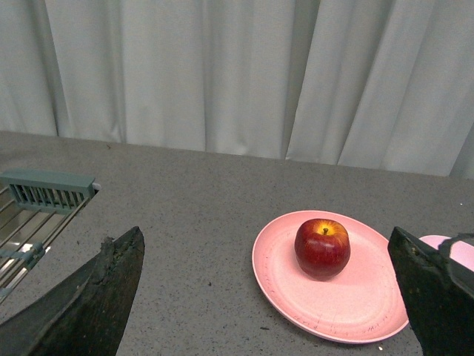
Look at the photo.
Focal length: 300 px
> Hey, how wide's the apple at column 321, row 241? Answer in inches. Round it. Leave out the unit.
3
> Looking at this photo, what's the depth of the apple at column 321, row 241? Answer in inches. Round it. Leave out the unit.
16
